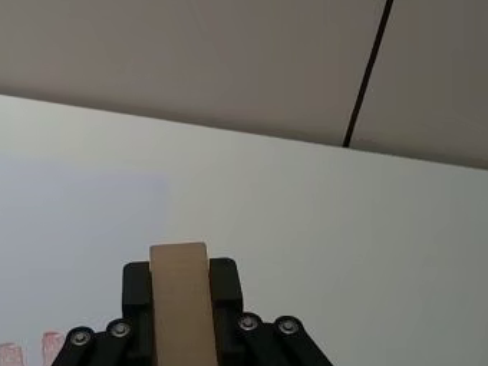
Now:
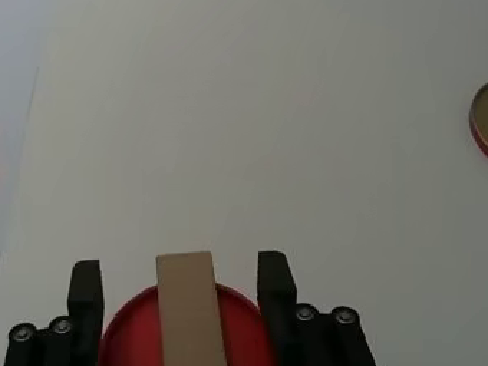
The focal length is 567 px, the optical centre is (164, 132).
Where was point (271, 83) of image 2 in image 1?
[336, 312]
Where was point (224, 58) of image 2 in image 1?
[296, 284]
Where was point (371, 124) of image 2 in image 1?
[420, 358]
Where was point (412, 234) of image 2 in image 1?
out of view
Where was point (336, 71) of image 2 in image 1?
[389, 303]
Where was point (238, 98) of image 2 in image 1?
[309, 324]
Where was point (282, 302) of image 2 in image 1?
on the gripper
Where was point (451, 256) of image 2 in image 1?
out of view
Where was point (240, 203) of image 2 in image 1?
out of view
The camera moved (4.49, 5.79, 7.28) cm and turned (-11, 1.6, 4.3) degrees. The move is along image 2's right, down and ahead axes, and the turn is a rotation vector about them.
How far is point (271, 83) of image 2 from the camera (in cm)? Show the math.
Same point in image 1: (336, 312)
Lens distortion: small
Corrected for the turn = (336, 312) rotated by (11, -1.6, -4.3) degrees = (321, 185)
Parallax in y = 185 - 83 = 102 px
Pixels from centre = 185 - 132 = 53 px
Depth = (focal length * move down - pixels from centre * move ahead) / parallax = (567 * 5.79 - 53 * 7.28) / 102 = (3282.93 - 385.84) / 102 = 2897.09 / 102 = 28.4 cm
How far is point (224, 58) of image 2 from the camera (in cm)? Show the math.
Same point in image 1: (296, 284)
Lens distortion: small
Corrected for the turn = (296, 284) rotated by (11, -1.6, -4.3) degrees = (282, 162)
Parallax in y = 162 - 58 = 104 px
Pixels from centre = 162 - 132 = 30 px
Depth = (focal length * move down - pixels from centre * move ahead) / parallax = (567 * 5.79 - 30 * 7.28) / 104 = (3282.93 - 218.4) / 104 = 3064.53 / 104 = 29.5 cm
